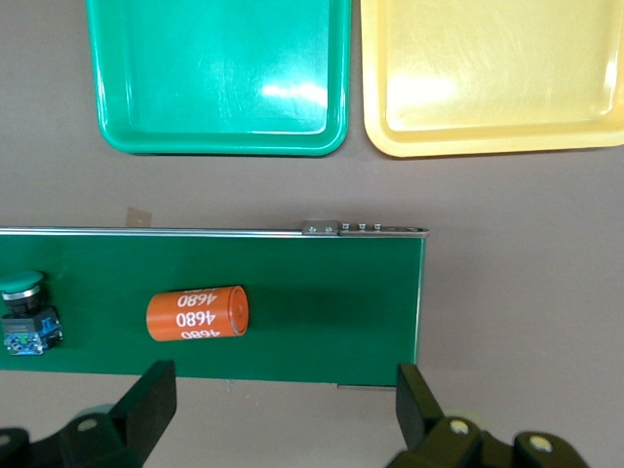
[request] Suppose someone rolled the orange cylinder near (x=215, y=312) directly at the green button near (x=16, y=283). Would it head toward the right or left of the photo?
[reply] Left.
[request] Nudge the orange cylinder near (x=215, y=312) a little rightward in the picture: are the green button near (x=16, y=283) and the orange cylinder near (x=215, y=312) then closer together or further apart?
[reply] Further apart.
